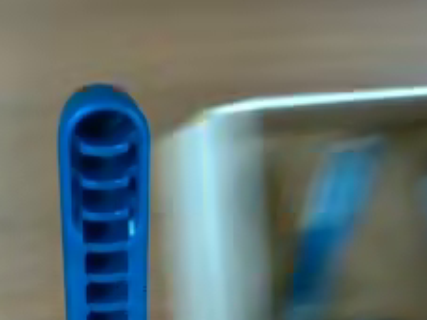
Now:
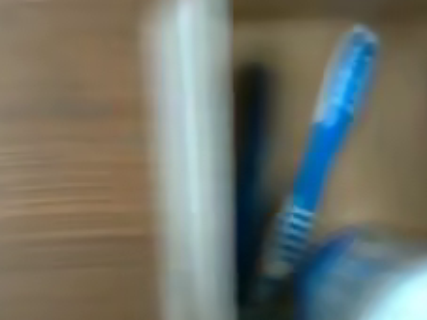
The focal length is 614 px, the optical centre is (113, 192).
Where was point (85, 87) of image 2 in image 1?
hidden
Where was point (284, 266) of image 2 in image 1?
out of view
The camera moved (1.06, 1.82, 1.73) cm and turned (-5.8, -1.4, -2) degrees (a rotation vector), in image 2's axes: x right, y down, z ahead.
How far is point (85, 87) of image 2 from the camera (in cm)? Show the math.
Same point in image 1: hidden, so can't triangulate
Depth ≈ 27.2 cm
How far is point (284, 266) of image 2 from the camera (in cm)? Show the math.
Same point in image 1: out of view, so can't triangulate
Depth ≈ 28.0 cm
